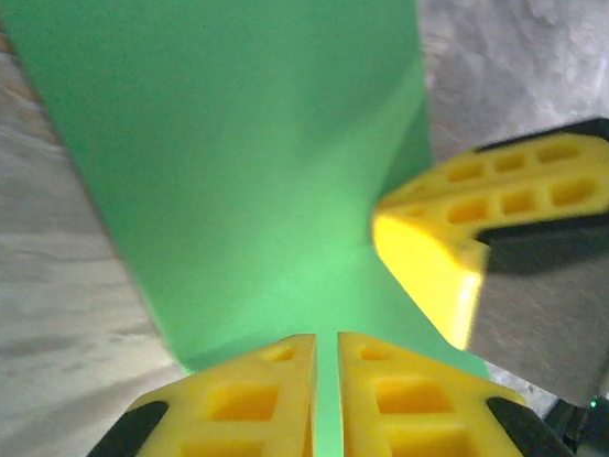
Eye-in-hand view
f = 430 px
Fingertips to the green paper near (226, 76), what's the distance (centimeters)? Digits only.
Answer: 6.3
